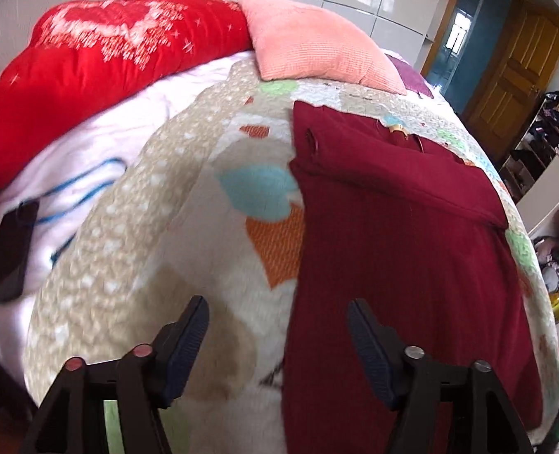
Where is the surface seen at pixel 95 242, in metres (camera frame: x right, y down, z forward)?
(-0.178, 0.012, 0.200)

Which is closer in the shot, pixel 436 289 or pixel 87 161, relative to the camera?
pixel 436 289

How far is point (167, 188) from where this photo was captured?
0.849 feet

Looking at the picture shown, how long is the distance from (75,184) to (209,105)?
0.254 meters

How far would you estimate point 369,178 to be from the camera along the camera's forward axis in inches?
11.82

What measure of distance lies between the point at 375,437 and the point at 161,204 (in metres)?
0.296

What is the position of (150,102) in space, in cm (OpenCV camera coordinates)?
(-23.8, -23.4, 38.8)

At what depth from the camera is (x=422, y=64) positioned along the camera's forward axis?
1973 millimetres

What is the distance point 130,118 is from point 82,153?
10.7cm

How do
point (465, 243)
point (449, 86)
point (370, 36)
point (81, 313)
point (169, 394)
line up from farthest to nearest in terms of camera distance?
point (449, 86) → point (370, 36) → point (465, 243) → point (81, 313) → point (169, 394)

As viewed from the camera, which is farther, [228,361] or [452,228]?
[452,228]

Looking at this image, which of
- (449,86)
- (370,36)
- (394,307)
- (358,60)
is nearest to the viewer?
(394,307)

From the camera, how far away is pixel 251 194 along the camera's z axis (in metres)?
0.280

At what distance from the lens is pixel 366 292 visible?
0.725ft

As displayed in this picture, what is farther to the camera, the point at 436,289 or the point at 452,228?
the point at 452,228

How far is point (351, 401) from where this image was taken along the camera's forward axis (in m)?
0.159

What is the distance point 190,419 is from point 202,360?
0.161 feet

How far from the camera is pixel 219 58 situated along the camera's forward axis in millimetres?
569

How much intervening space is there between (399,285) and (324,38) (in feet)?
1.741

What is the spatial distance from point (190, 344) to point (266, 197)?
21.2cm

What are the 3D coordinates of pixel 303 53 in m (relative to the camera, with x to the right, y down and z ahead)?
(0.052, -0.373, 0.451)

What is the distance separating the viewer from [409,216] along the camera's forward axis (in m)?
0.291

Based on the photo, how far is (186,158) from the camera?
29.6cm
